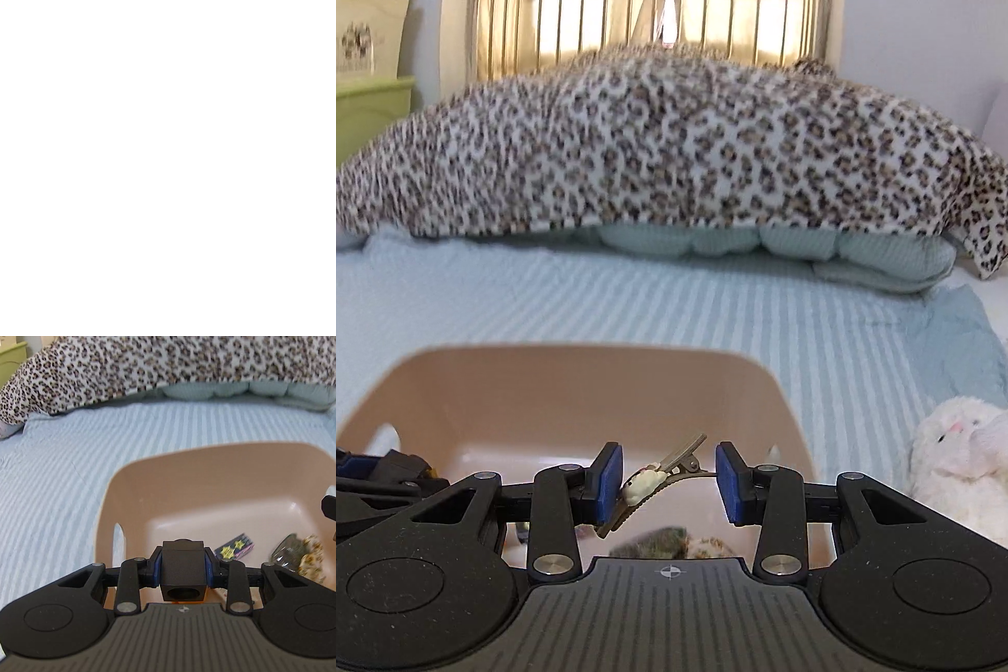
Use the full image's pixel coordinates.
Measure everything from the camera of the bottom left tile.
Q: Estimate depth: the striped bed located at column 41, row 480. [inches]
A: About 14.8 in.
Q: Any idea how far the striped bed located at column 41, row 480 is from the black cube located at column 183, row 568? [inches]
A: About 16.2 in.
Q: Which is closest to the camera between the black cube located at column 183, row 568 and the star packet located at column 235, row 549?
A: The black cube.
Q: Which has the larger distance to the camera, point column 147, row 432 or point column 200, row 508?
A: Point column 147, row 432.
Q: Give the depth of point column 158, row 485 relative to the camera. [inches]
A: About 9.8 in.
